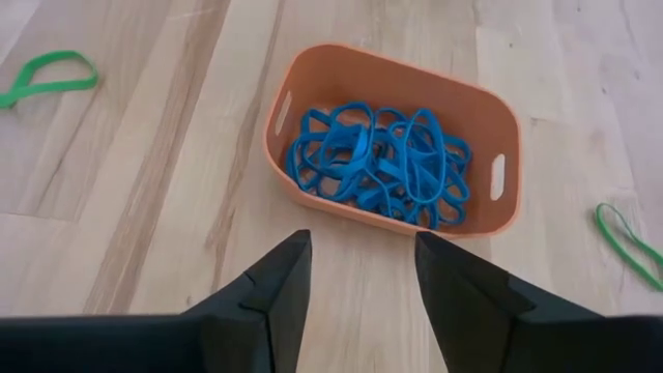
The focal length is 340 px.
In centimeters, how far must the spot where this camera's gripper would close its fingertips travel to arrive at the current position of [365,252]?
12.6

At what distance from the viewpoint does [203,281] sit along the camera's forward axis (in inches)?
8.25

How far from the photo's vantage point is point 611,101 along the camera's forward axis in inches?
12.78

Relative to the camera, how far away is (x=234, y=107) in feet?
0.850

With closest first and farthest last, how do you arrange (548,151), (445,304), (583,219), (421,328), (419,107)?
(445,304) → (421,328) → (419,107) → (583,219) → (548,151)

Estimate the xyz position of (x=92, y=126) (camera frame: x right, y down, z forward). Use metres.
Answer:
(-0.170, -0.043, 0.236)

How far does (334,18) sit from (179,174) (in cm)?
19.8

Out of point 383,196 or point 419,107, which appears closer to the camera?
point 383,196

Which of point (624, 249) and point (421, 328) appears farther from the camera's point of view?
point (624, 249)

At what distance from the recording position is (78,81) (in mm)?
245

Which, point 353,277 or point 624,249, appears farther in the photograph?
point 624,249

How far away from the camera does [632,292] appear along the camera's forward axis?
251 mm

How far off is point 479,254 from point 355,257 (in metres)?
0.092

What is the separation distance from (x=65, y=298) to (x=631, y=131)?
1.536 feet

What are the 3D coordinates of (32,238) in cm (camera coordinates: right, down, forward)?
(-18.3, 3.1, 20.4)

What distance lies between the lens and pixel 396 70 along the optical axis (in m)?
0.226

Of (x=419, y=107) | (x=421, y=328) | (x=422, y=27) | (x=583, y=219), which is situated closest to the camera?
(x=421, y=328)

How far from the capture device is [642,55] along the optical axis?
35.7 centimetres

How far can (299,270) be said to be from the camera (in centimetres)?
8.3

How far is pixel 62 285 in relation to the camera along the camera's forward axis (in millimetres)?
197

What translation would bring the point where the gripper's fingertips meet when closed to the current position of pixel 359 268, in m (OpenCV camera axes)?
(0.008, 0.036, 0.118)

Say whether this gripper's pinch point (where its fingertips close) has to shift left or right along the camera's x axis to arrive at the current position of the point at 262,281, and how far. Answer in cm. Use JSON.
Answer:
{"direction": "left", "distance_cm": 2.5}

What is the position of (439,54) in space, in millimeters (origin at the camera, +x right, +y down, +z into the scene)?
(101, -125, 313)

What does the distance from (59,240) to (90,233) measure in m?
0.017

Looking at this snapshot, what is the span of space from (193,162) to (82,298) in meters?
0.105

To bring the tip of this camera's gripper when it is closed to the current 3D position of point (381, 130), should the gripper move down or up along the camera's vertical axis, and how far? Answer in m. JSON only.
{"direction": "up", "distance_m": 0.061}

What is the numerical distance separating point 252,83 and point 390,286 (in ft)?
0.614
